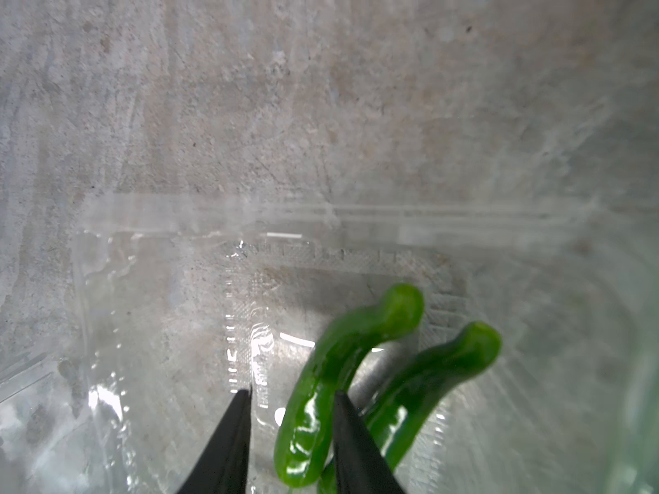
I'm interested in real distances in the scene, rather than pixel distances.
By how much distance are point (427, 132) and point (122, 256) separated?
0.531ft

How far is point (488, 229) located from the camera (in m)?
0.10

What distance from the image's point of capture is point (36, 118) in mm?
141

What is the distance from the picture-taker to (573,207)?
0.321 feet

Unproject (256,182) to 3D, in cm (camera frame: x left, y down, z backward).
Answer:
(3.3, -2.6, -11.9)

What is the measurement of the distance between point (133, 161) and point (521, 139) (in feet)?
0.54

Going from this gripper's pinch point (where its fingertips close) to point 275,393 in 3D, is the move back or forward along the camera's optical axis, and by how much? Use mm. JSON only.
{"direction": "forward", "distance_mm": 42}

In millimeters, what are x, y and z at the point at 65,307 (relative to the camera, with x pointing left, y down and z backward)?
(173, 37, -162)

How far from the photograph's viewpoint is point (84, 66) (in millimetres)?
128

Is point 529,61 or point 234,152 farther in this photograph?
point 234,152

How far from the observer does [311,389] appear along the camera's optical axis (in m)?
0.11

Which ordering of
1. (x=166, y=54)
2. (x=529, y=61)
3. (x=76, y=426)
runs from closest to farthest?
(x=529, y=61) < (x=166, y=54) < (x=76, y=426)

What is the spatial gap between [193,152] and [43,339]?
18.0cm

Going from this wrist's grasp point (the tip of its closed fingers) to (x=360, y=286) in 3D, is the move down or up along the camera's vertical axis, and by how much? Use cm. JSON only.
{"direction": "up", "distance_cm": 3.5}

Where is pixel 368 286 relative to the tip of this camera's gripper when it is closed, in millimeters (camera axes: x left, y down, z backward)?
(-25, -35, -22)

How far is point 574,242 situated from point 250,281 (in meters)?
0.12

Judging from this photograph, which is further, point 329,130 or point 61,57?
point 61,57

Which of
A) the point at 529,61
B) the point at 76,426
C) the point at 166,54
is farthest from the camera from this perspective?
the point at 76,426

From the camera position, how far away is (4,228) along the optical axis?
0.16 m

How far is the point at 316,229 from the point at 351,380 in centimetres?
5.9

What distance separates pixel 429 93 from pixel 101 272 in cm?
18.7

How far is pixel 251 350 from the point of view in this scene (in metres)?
0.14

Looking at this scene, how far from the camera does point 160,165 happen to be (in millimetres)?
128

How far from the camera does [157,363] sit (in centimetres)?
15.2

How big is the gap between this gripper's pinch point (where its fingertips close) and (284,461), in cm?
3.4

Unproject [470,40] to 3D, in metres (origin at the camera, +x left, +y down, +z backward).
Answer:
(-0.045, -0.062, -0.095)
